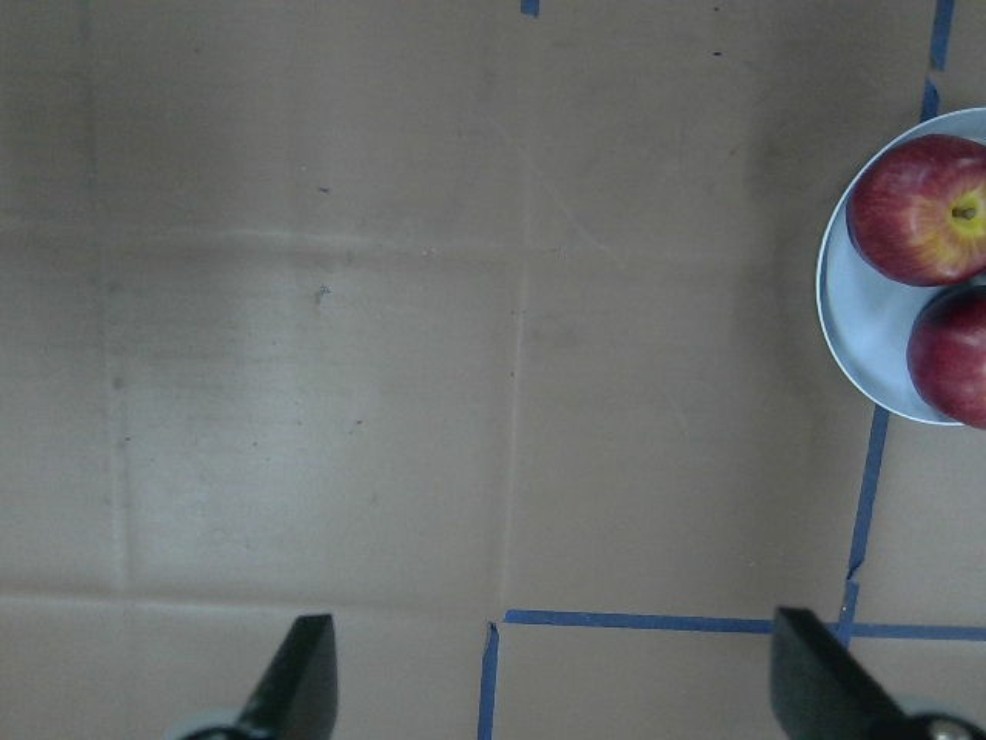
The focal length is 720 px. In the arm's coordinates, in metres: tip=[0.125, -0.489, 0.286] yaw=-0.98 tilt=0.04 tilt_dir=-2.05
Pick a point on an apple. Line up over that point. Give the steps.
Apple: pixel (915, 211)
Going straight down, the gripper lands at: (511, 403)
Offset right in the image ≈ 0.203 m
Offset up in the image ≈ 0.105 m
Image right, in the arm's axes = (cos(yaw), sin(yaw)) = (cos(-0.98), sin(-0.98)) = (0.557, -0.830)
Image up, in the arm's axes = (-sin(yaw), cos(yaw)) = (0.830, 0.557)
Move = offset right * image right + offset up * image up = 0.203 * (0.557, -0.830) + 0.105 * (0.830, 0.557) = (0.200, -0.110) m
Goal = tip + move = (0.125, -0.489) + (0.200, -0.110) = (0.325, -0.599) m
Distance to move = sqrt(0.200^2 + (-0.110)^2) = 0.228 m
Lined up already (within 0.02 m)? 0.228 >= 0.02, so no
